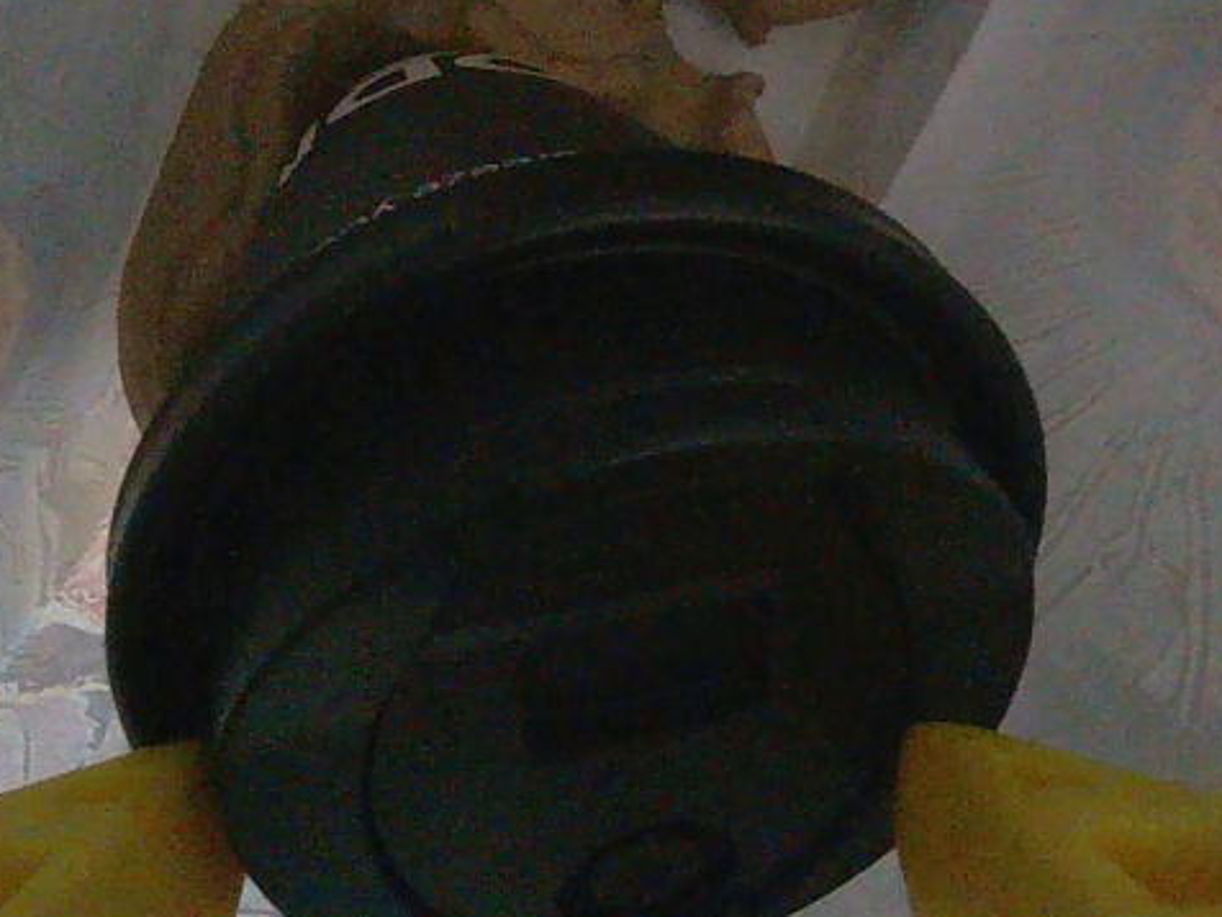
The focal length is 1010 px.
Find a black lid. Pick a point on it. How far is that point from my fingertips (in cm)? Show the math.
Where the fingertips would meet: pixel (571, 781), depth ~ 9.3 cm
Black lid: pixel (560, 548), depth ~ 7.4 cm
Forward = object depth - fingertip depth = 7.4 - 9.3 = -1.9 cm
Right of the fingertips ~ -0.1 cm
Down from the fingertips ~ -2.5 cm
Distance = sqrt(forward**2 + right**2 + down**2) = sqrt((-1.9)**2 + (-0.1)**2 + (-2.5)**2) = 3.1 cm
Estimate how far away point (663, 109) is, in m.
0.169
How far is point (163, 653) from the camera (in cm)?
8.6
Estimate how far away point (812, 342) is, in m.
0.078
